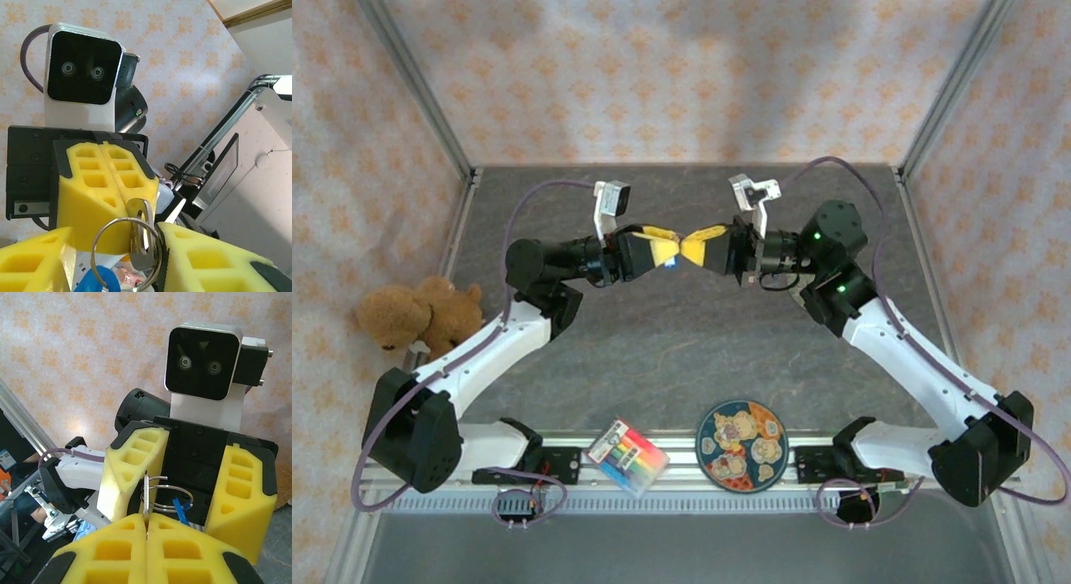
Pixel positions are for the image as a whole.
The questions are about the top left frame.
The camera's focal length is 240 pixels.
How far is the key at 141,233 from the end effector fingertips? 1.3 centimeters
